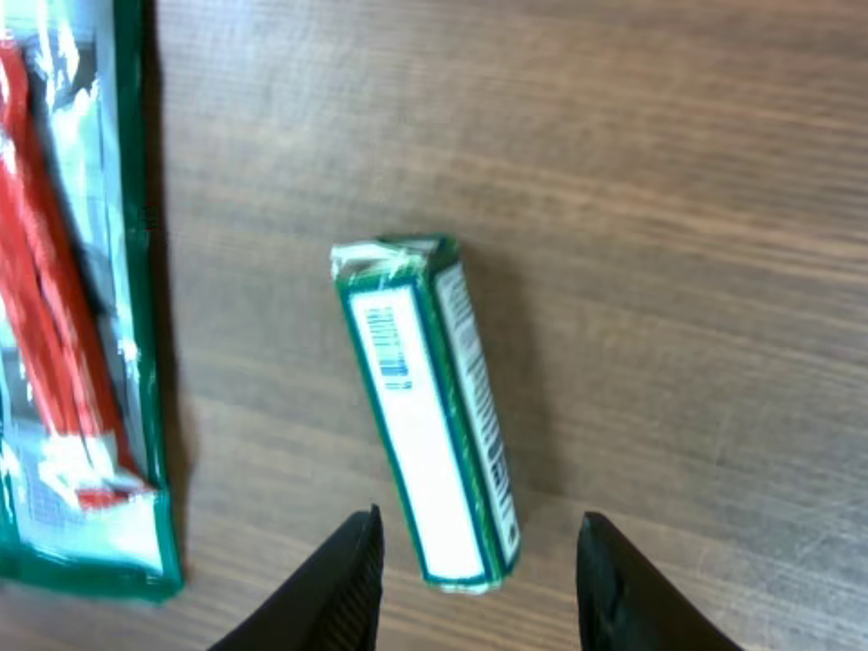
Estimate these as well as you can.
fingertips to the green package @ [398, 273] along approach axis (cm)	5.9
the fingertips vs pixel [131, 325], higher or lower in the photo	lower
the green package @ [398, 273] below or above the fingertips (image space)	above
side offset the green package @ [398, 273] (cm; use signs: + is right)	-1.9
